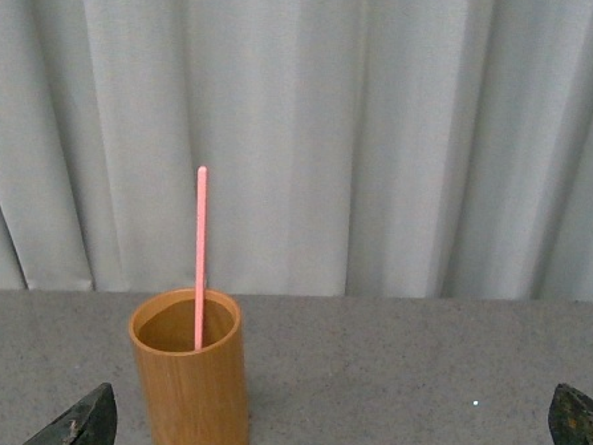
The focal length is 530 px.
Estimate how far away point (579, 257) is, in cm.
66.6
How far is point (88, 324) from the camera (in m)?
0.597
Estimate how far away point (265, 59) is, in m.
0.518
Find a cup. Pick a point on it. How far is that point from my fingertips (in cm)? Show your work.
Where the fingertips would meet: pixel (320, 397), depth: about 10.0 cm
Cup: pixel (194, 388), depth: about 36.6 cm
Ahead = object depth - fingertip depth = 36.6 - 10.0 = 26.6 cm
Right of the fingertips: about -6.6 cm
Down from the fingertips: about 5.3 cm
Total distance = sqrt(ahead^2 + right^2 + down^2) = sqrt(26.6^2 + (-6.6)^2 + 5.3^2) = 27.9 cm
